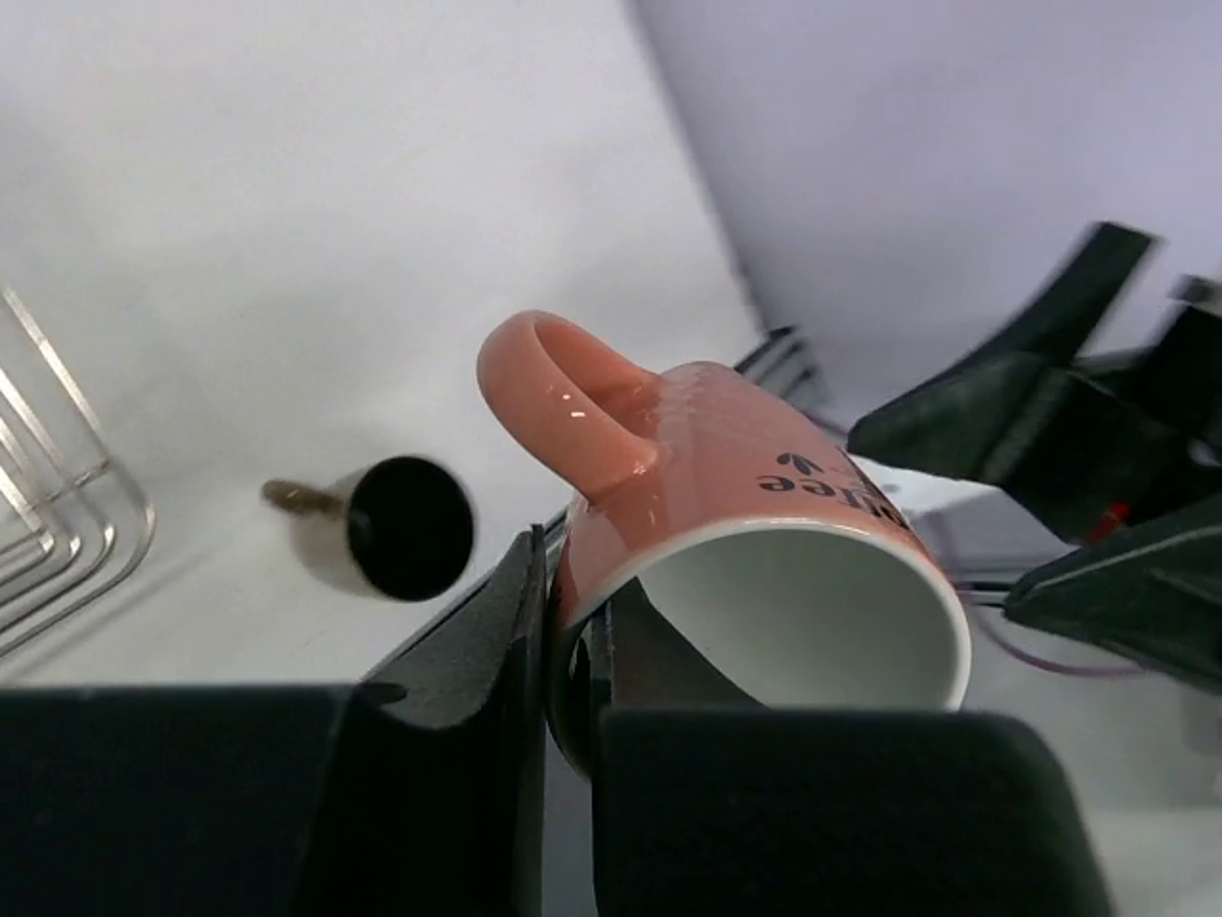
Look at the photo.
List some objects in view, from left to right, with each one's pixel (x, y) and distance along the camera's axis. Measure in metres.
1. metal wire rack: [75, 522]; 0.321 m
2. black mug: [403, 528]; 0.370 m

